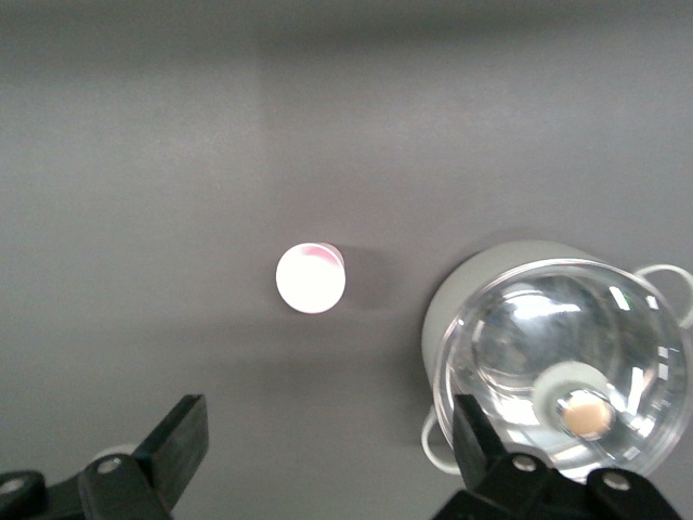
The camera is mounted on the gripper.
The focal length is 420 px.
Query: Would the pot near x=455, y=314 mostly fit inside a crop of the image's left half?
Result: no
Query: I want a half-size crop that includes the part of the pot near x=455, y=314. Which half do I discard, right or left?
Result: left
